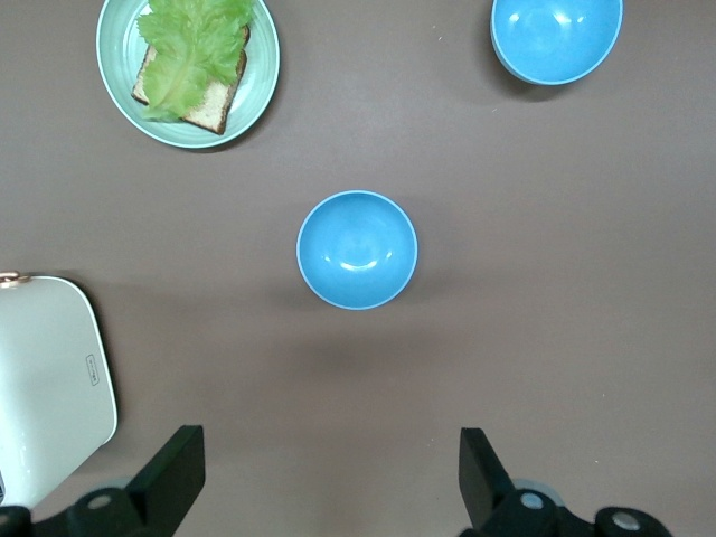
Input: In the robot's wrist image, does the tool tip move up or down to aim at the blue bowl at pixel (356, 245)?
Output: It has to go up to point at the blue bowl at pixel (356, 245).
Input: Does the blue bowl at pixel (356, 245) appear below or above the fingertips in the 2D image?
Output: The blue bowl at pixel (356, 245) appears above the fingertips in the 2D image.
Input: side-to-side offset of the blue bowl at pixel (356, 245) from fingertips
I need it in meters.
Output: 0.003 m to the right, roughly.
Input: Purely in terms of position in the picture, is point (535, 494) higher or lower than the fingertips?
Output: Point (535, 494) is lower in the picture.
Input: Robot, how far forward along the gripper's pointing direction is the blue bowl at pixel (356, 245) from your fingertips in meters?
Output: It's 0.364 m.
